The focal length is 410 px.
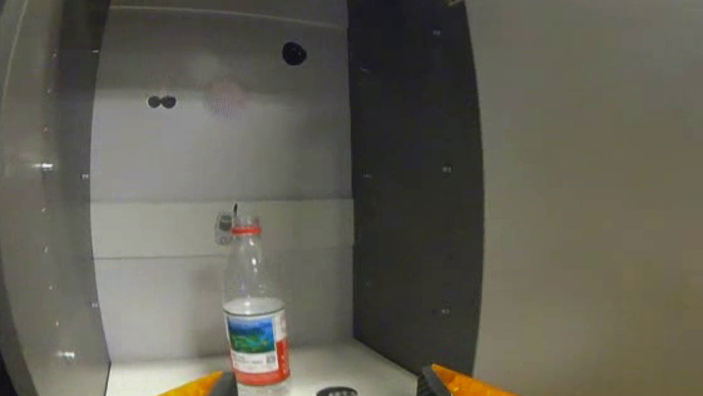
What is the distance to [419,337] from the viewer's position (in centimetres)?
43.5

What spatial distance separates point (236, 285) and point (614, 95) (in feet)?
1.252

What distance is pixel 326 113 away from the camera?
0.561m

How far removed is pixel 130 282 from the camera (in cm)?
44.5

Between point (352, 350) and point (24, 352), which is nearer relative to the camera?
point (24, 352)

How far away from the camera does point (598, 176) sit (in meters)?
0.237

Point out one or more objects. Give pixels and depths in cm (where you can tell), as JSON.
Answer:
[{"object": "clear water bottle", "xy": [256, 317]}, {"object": "grey cabinet", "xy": [34, 167], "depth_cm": 21.2}]

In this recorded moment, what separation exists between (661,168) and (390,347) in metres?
0.412

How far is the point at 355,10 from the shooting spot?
1.790 ft

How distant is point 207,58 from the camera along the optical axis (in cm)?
48.6

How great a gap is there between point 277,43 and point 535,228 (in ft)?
1.451

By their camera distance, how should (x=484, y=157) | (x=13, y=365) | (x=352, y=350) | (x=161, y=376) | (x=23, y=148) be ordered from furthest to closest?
(x=352, y=350), (x=161, y=376), (x=484, y=157), (x=23, y=148), (x=13, y=365)

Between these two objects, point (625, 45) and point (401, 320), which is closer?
point (625, 45)

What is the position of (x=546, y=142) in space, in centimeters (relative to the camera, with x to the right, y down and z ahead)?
(14.8, -4.6, 27.5)

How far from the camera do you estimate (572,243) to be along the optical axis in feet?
0.843

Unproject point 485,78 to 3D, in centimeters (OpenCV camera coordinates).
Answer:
(12.0, -11.8, 32.6)

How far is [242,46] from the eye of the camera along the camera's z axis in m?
0.505
